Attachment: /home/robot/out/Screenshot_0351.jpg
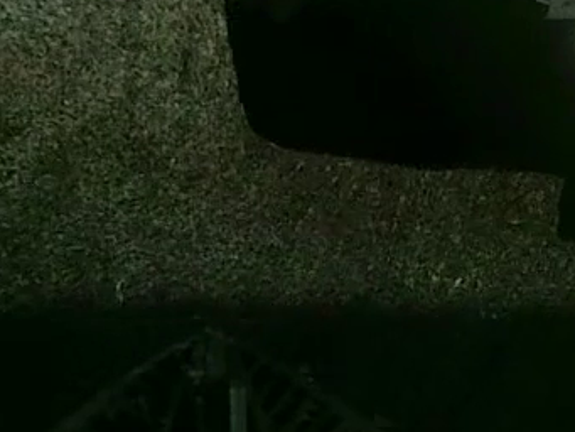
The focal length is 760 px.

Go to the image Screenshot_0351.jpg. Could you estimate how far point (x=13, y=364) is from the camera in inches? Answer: 6.3
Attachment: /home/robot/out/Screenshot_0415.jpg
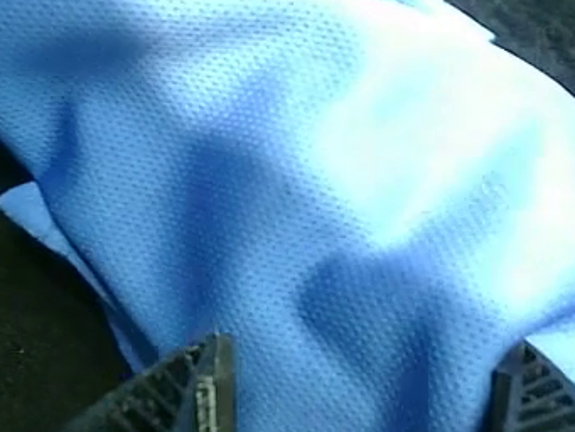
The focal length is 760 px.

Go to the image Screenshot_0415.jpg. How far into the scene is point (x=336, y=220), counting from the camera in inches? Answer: 5.5
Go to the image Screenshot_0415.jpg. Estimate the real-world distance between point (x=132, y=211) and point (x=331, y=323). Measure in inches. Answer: 1.9
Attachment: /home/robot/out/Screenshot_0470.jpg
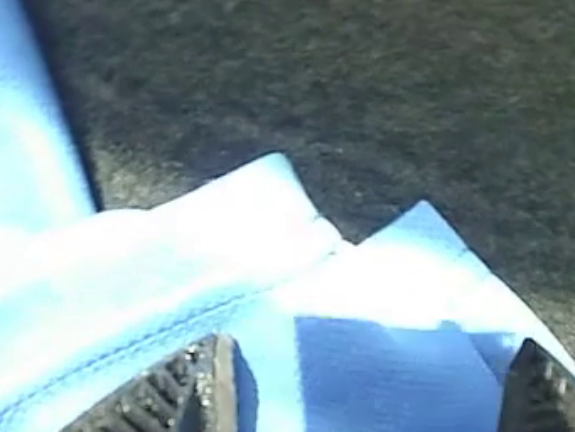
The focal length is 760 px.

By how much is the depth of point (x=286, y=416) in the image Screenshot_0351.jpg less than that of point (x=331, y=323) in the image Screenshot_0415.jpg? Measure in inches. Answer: 1.3
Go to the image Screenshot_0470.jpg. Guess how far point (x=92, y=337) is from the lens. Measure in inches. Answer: 5.1
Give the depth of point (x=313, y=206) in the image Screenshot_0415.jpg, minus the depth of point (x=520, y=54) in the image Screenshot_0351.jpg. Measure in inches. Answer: -1.4
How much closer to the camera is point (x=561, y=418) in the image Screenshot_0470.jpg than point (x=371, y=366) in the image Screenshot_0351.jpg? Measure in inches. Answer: 2.4
